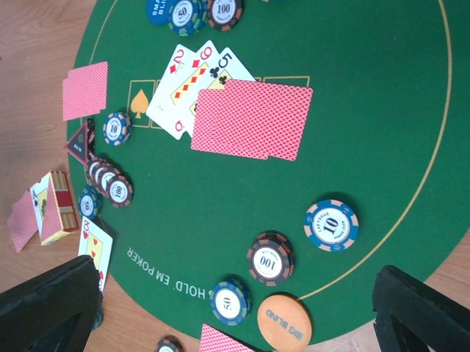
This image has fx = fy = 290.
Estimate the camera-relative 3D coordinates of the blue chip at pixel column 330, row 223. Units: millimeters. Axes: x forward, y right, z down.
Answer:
[220, 73, 37]
